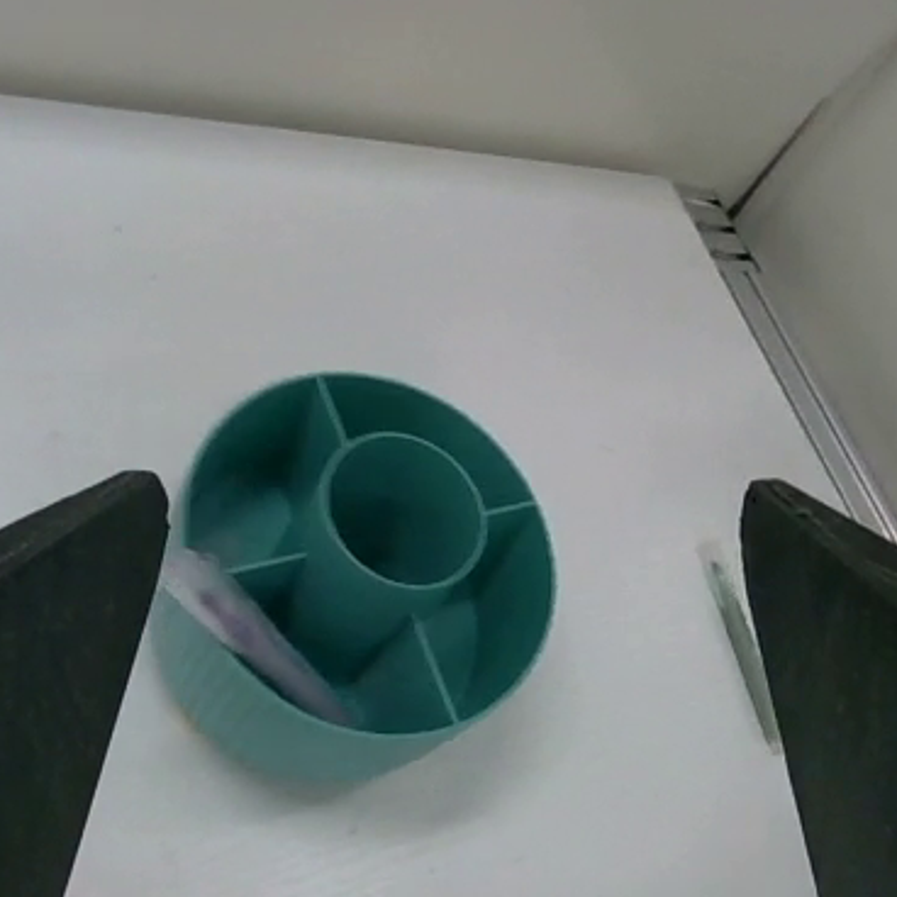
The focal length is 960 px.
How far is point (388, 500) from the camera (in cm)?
37.2
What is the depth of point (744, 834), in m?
0.46
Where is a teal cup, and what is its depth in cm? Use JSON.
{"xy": [376, 522], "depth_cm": 38.2}
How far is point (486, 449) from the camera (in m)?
0.41
